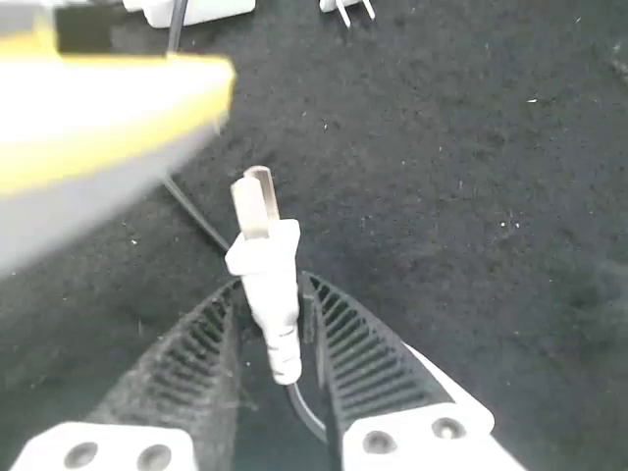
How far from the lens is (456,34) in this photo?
212 mm

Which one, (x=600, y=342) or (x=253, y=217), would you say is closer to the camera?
(x=253, y=217)

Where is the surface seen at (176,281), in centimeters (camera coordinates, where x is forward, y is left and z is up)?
(17.4, 5.2, -2.0)

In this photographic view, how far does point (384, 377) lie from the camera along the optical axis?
0.089 meters

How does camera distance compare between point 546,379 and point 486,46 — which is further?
point 486,46

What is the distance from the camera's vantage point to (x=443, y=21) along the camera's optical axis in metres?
0.213

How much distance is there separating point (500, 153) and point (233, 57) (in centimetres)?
12.6

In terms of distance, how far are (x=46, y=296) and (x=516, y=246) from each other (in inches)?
7.41

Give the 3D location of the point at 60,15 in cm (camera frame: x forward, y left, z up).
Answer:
(9.9, 5.5, 4.8)

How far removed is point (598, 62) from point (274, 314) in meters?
0.208

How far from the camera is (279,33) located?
20.2 centimetres

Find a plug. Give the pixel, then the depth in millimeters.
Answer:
(266,259), 110 millimeters

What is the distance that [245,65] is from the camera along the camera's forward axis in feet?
0.646

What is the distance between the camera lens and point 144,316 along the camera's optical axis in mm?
170

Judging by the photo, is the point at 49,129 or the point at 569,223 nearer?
the point at 49,129

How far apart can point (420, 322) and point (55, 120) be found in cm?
15.0

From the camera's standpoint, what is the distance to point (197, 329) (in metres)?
0.102

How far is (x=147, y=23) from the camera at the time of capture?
19.5cm
